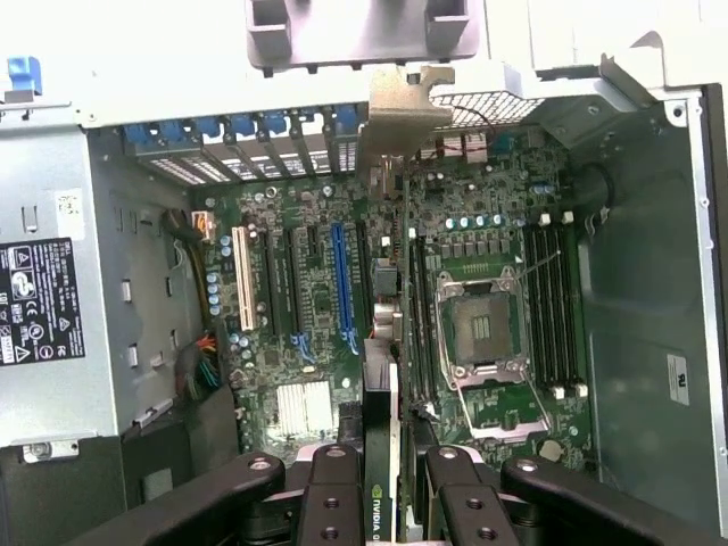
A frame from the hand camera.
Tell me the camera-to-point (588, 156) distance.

approx. 13.8 inches

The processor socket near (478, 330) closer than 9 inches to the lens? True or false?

false

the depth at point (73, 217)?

approx. 9.3 inches

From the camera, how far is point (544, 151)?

approx. 15.3 inches

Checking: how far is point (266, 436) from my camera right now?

approx. 15.1 inches

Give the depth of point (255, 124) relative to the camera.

approx. 10.6 inches

